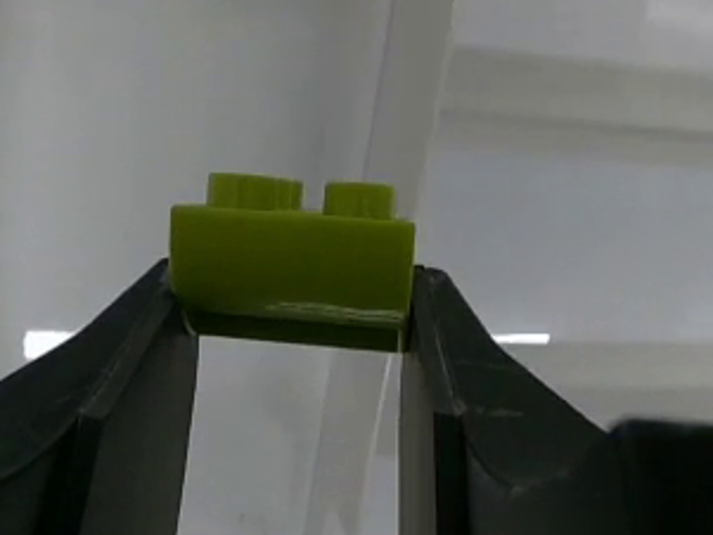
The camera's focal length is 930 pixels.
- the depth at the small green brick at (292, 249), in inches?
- Looks like 4.8in.
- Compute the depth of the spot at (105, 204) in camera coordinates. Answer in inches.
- I'd estimate 8.8in.
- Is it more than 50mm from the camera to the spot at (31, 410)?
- Yes.
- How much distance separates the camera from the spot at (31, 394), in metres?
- Its depth is about 0.090m.
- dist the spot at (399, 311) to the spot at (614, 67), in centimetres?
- Just about 14.7cm.
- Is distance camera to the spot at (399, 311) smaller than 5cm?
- No.
